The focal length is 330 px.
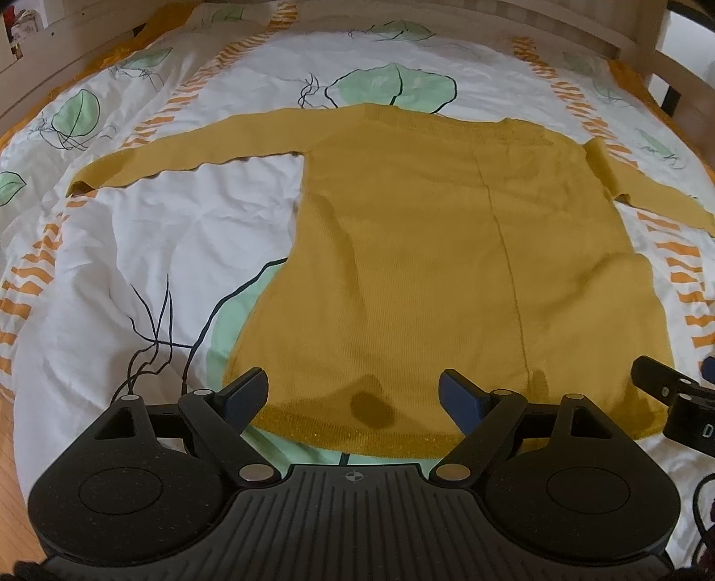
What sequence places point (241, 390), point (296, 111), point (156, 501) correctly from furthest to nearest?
1. point (296, 111)
2. point (241, 390)
3. point (156, 501)

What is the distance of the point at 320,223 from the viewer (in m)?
0.27

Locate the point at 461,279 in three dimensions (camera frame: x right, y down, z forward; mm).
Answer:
(82, -15, 247)

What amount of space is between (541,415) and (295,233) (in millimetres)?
236

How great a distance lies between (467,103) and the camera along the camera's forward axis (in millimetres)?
442

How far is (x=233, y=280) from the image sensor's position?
0.25 m

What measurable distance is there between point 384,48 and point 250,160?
0.55 meters

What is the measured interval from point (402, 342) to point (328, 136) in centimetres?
28.1

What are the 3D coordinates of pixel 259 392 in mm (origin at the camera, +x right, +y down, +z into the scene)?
(-38, 37, 126)

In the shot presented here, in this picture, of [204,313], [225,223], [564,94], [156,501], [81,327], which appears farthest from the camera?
[564,94]

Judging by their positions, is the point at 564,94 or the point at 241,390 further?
the point at 564,94

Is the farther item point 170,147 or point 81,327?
point 170,147

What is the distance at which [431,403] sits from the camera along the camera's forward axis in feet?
0.64

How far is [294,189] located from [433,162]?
0.16 metres

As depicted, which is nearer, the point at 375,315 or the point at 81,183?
the point at 375,315

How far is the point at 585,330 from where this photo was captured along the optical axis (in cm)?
21.3

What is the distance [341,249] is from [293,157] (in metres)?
0.16

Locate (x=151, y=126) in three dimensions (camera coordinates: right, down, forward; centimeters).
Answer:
(-34.0, -28.9, 42.6)

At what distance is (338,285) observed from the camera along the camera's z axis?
0.24 metres

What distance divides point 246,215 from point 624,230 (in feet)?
1.35

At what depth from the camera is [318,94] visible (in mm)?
465

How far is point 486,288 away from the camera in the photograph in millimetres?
241

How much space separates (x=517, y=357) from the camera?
0.21 m
